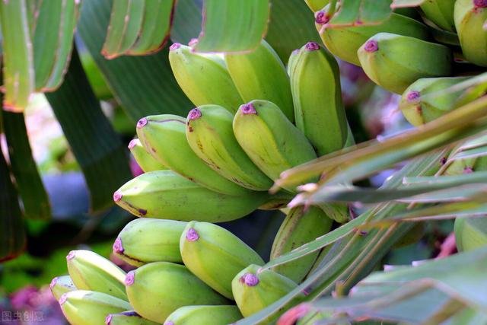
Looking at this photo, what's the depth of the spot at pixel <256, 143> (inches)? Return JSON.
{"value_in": 32.0}
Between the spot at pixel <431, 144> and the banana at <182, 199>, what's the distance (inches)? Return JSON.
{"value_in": 12.4}
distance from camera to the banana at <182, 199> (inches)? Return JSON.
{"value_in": 33.9}
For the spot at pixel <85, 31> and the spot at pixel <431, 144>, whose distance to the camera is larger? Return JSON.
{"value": "spot at pixel <85, 31>"}
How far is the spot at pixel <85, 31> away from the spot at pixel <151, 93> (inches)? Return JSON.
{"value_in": 4.5}
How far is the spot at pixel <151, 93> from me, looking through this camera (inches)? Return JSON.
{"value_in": 46.4}
